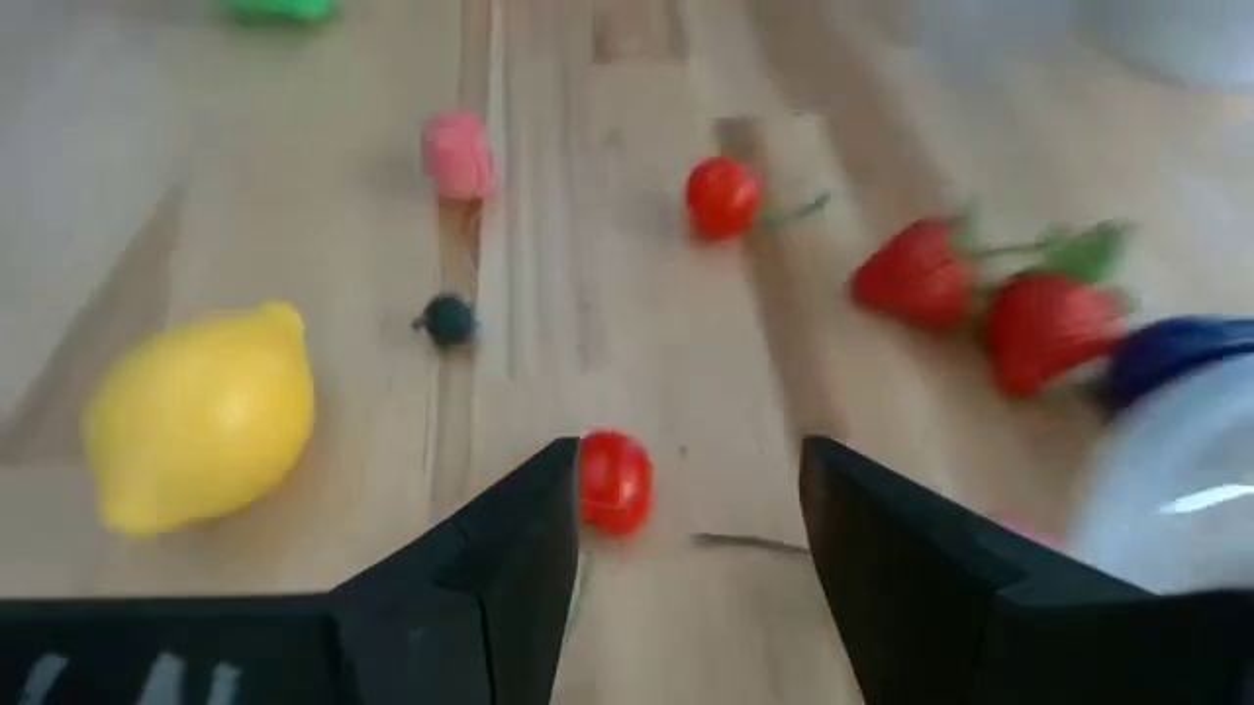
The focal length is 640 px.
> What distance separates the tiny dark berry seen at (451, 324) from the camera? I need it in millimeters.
184mm
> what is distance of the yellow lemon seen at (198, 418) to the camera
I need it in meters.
0.14m
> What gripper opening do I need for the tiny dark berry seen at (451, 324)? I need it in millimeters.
16mm
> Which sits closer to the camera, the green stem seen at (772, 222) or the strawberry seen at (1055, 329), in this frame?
the strawberry
